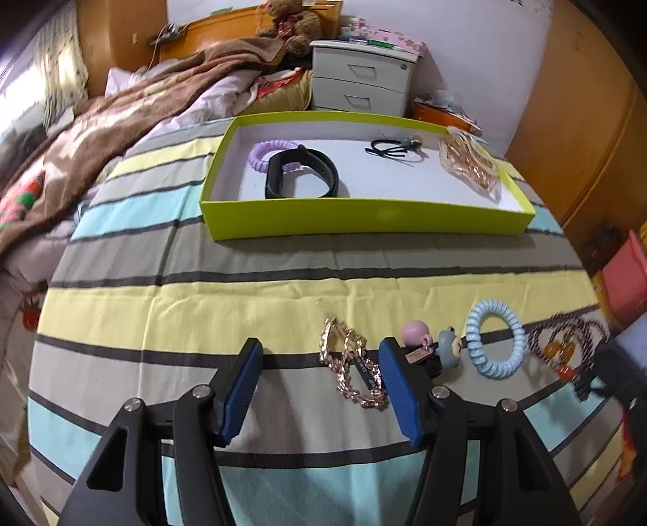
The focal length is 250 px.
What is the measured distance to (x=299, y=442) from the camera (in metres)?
0.099

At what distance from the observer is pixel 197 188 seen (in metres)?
0.190

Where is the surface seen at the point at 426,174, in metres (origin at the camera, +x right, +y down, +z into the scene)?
(0.108, -0.105, 0.219)

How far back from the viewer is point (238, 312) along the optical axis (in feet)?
0.438

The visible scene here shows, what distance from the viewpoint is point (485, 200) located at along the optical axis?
209mm

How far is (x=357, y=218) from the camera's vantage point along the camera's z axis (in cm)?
15.5

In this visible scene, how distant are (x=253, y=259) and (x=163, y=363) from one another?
0.277 feet

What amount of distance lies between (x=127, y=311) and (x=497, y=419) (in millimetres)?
200

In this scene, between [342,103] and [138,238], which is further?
[342,103]

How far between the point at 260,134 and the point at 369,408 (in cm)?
26.3

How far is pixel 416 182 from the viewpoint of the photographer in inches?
8.20

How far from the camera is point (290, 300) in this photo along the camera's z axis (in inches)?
5.51

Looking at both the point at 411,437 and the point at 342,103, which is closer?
the point at 411,437

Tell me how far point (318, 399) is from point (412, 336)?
0.190 ft

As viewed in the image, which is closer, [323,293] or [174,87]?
[323,293]

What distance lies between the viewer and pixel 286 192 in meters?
0.185

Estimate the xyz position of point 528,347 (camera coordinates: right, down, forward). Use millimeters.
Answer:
(150, 50, 127)

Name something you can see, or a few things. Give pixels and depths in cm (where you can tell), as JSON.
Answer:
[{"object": "gold chain bracelet", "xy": [352, 364]}, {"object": "black hair tie", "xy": [387, 149]}, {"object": "purple coil tie", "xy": [263, 151]}, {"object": "dark beaded bracelet", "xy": [565, 344]}, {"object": "green box", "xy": [364, 220], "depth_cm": 15.6}, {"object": "black watch band", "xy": [301, 178]}]
